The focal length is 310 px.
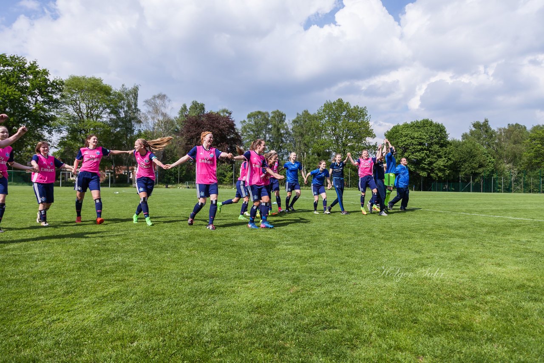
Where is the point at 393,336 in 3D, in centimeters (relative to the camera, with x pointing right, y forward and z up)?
(88, 228, -113)

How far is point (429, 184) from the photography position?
178 ft

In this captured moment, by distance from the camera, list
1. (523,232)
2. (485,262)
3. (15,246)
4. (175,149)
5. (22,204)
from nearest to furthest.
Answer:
1. (485,262)
2. (15,246)
3. (523,232)
4. (22,204)
5. (175,149)

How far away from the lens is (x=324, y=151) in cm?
5919

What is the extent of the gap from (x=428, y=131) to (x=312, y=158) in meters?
20.6

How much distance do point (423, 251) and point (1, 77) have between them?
45085 millimetres

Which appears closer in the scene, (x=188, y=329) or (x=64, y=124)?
(x=188, y=329)

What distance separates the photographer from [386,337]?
7.44ft

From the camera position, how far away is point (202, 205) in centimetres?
723

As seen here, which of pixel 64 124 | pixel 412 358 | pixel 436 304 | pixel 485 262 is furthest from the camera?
pixel 64 124

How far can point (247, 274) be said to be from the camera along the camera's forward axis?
3.77 metres

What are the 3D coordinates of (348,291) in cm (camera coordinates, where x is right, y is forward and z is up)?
(77, 318, -112)

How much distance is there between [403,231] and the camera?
702 centimetres

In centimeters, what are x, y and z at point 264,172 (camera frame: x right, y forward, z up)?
(-20, 812, 24)

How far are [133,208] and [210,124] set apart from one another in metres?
36.6

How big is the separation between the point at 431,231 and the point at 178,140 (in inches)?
2224

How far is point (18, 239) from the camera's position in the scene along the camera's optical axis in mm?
5777

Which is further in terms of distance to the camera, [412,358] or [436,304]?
[436,304]

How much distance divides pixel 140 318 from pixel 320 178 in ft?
30.8

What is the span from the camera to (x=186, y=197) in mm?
19719

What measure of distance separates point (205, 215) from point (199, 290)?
7.20 m

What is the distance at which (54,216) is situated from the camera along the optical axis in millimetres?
9500

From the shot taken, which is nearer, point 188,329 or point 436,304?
point 188,329
